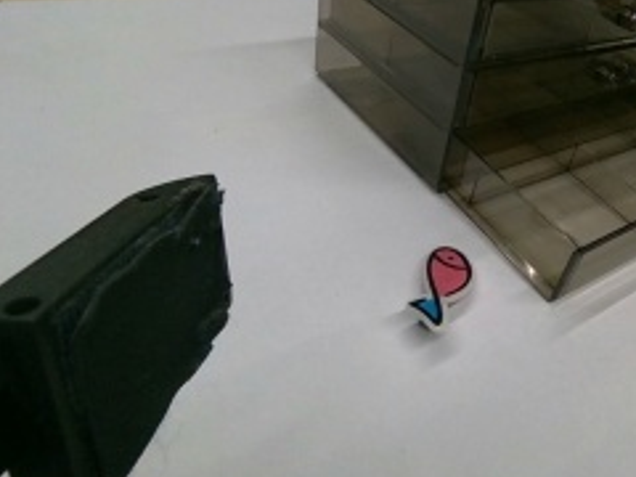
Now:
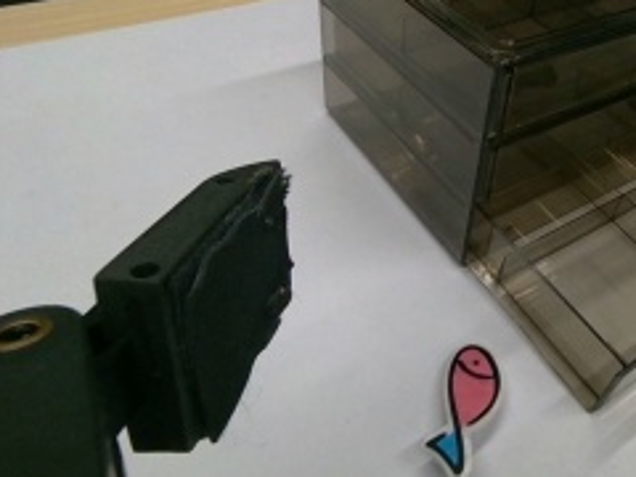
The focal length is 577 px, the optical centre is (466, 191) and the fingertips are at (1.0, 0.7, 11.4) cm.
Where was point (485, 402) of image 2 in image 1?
[459, 283]
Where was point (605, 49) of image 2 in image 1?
[566, 9]
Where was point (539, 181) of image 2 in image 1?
[505, 135]
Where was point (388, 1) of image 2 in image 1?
out of view
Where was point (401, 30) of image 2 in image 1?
out of view
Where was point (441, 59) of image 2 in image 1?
[427, 6]
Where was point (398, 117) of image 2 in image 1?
[385, 64]
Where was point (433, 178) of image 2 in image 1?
[415, 111]
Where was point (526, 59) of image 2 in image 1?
out of view
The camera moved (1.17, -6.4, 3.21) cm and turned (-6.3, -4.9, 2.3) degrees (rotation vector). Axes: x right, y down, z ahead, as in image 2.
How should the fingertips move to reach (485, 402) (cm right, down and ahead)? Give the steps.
Match in image 1: (459, 283)
Lens distortion: small
Corrected for the turn = (459, 283) rotated by (6.3, 4.9, -2.3) degrees = (511, 218)
Shift in y = 218 - 402 = -184 px
Pixels from centre = 218 - 191 = 27 px
Depth = (focal length · move down - pixels from centre · move ahead) / shift = (577 · (-6.4) - 27 · 3.21) / (-184) = (-3692.8 - 86.67) / (-184) = -3779.47 / (-184) = 20.5 cm
Right of the camera = (x - centre x) · depth / focal length = (485 - 466) · 20.5 / 577 = 0.7 cm
Down from the camera = (y - centre y) · depth / focal length = (402 - 191) · 20.5 / 577 = 7.5 cm
Offset = (right, down, depth) - fingertips = (0.7, 7.5, 20.5) - (1.0, 0.7, 11.4) = (-0.3, 6.8, 9.1) cm
Between the fingers? no
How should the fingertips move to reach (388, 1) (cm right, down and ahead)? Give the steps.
Match in image 1: out of view, so can't triangulate
Estimated depth ≈ 23.0 cm
Right of the camera = (x - centre x) · depth / focal length = (388 - 466) · 23.0 / 577 = -3.1 cm
Down from the camera = (y - centre y) · depth / focal length = (1 - 191) · 23.0 / 577 = -7.6 cm
Offset = (right, down, depth) - fingertips = (-3.1, -7.6, 23.0) - (1.0, 0.7, 11.4) = (-4.1, -8.3, 11.6) cm
Between the fingers? no
